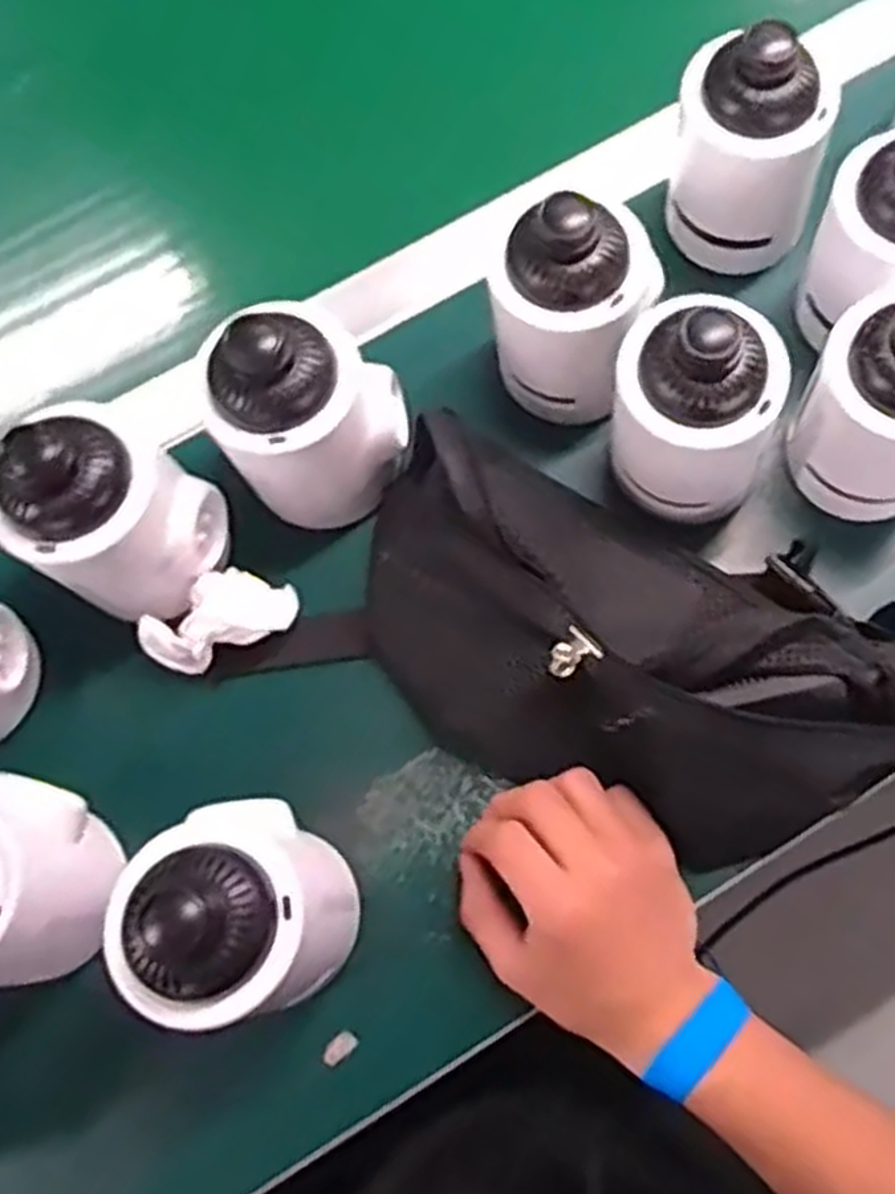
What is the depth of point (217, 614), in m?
0.469
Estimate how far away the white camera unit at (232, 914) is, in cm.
40.5
